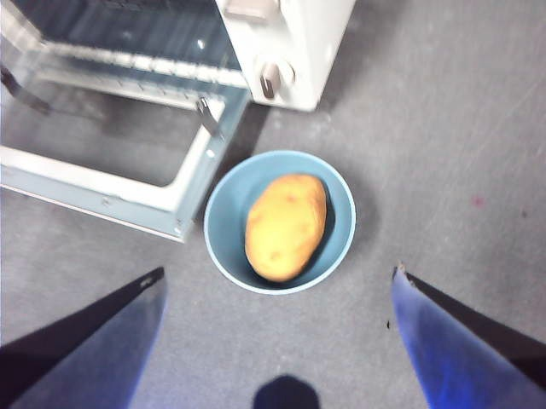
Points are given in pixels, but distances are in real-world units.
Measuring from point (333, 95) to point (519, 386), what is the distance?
36.5 centimetres

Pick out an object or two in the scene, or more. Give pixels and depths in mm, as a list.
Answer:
- bowl [223,205]: 331 mm

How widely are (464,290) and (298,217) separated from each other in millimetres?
146

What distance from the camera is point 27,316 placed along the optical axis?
1.194ft

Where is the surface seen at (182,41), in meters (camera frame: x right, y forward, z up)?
(-0.091, 0.360, 0.151)

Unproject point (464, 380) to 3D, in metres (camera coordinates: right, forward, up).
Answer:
(0.042, 0.087, -0.040)

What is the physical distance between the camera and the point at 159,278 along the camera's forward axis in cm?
11.8

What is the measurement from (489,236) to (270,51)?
0.775 ft

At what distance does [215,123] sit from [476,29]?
292 millimetres

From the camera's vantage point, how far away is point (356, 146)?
37.7cm

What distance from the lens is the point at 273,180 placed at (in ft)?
1.131

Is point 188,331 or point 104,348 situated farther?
point 188,331

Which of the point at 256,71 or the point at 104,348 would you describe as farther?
the point at 256,71

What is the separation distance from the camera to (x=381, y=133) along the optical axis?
1.239ft

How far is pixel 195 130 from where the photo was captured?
41.9cm

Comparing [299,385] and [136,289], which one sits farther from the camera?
[299,385]

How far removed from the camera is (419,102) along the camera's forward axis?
383 mm

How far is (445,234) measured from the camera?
1.081 feet
